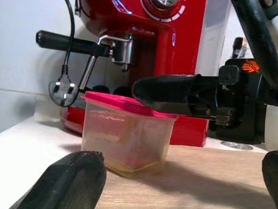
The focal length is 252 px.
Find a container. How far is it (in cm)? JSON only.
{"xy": [128, 131], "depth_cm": 23.8}
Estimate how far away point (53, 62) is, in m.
0.577
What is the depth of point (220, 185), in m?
0.251
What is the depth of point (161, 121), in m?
0.256
